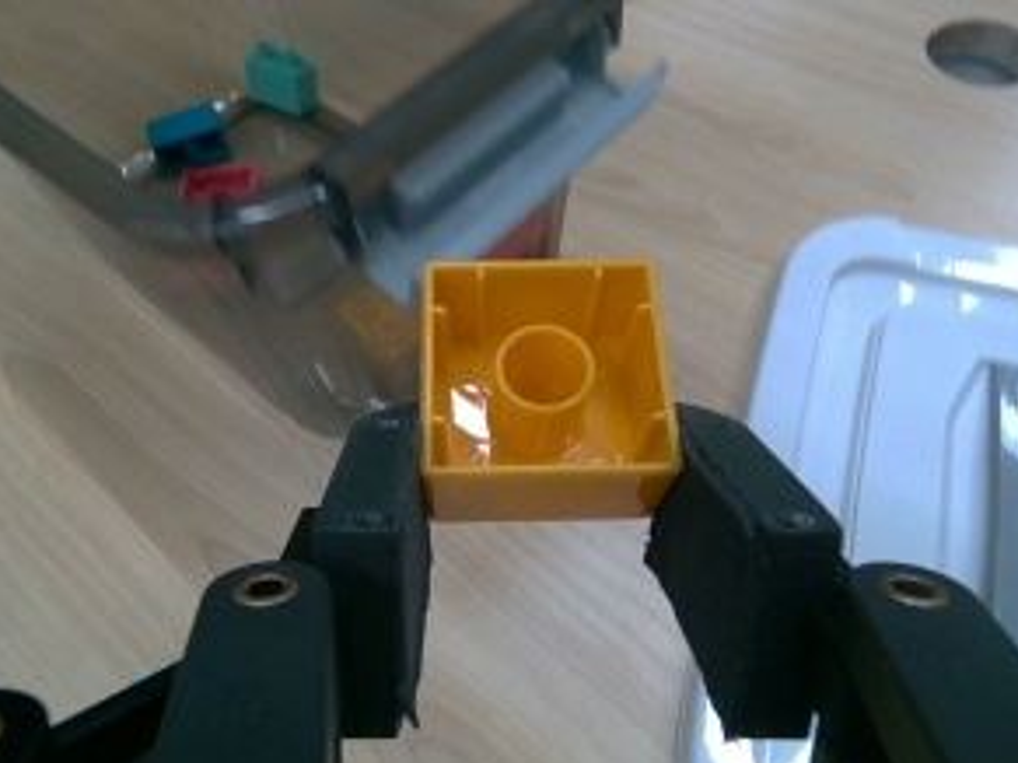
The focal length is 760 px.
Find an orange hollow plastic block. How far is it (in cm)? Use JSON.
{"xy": [540, 358], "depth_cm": 11.0}
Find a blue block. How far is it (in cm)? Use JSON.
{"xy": [187, 131], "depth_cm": 33.5}
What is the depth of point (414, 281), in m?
0.169
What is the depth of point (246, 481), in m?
0.266
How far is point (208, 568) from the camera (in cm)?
25.1
